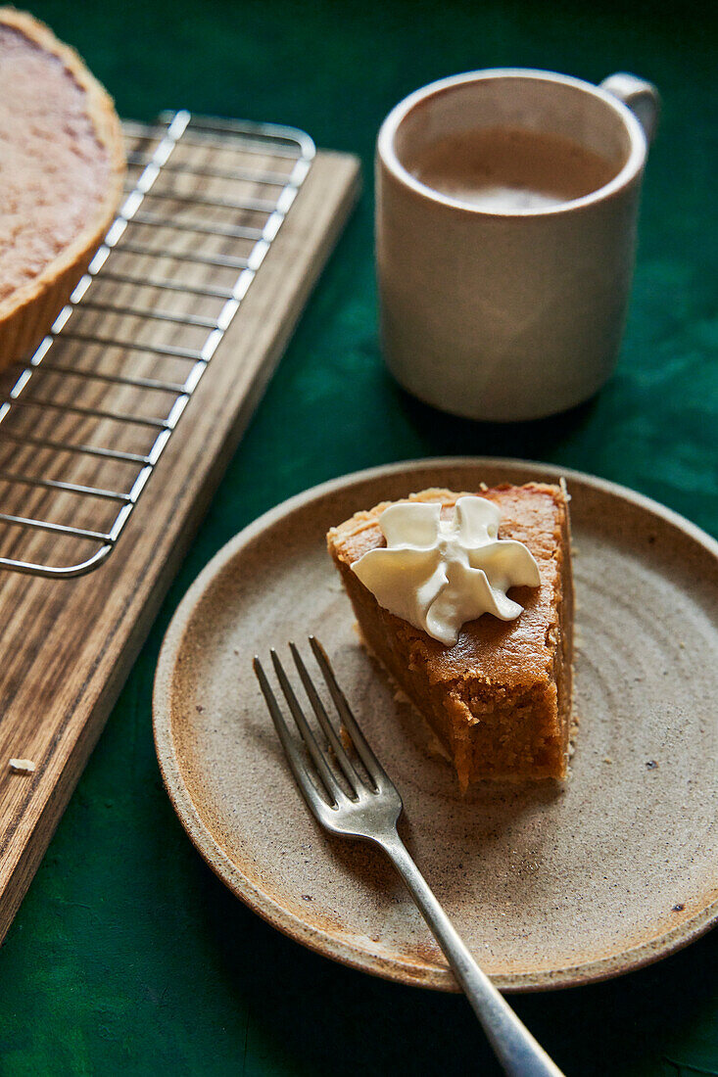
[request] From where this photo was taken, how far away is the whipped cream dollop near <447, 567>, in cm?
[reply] It's roughly 45.6 centimetres from the lens.
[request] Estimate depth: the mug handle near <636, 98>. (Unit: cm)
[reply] Roughly 53.8 centimetres from the viewpoint.
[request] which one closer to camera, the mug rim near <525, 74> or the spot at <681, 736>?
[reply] The spot at <681, 736> is closer.
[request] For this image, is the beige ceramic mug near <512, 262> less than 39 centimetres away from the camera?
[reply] no
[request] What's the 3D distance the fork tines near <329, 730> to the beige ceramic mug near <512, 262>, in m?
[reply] It comes to 0.153 metres.
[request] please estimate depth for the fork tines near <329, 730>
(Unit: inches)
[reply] Depth: 18.4 inches.
